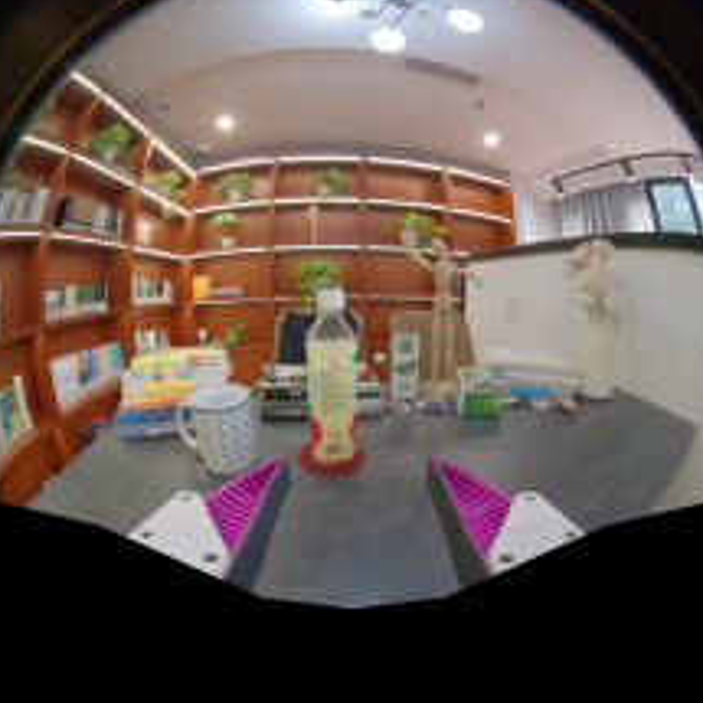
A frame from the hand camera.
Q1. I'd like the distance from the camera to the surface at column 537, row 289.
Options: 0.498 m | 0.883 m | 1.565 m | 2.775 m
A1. 0.883 m

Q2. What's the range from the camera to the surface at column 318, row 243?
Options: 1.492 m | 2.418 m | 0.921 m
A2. 2.418 m

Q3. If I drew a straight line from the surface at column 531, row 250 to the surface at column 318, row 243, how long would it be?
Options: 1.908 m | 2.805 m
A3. 1.908 m

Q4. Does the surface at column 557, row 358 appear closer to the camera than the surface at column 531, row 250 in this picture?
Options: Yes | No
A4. Yes

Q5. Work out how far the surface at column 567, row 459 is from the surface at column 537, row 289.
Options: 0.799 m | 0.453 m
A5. 0.799 m

